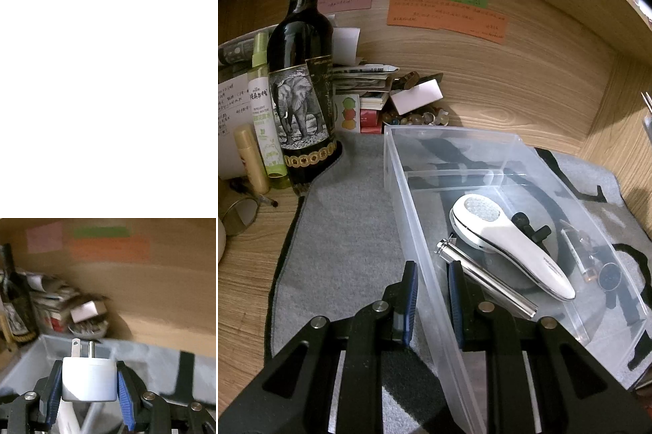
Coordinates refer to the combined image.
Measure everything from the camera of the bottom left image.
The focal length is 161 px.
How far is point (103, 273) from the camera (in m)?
0.412
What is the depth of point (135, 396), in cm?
7.6
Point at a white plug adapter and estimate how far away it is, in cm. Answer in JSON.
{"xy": [89, 379], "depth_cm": 9.4}
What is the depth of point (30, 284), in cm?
37.9
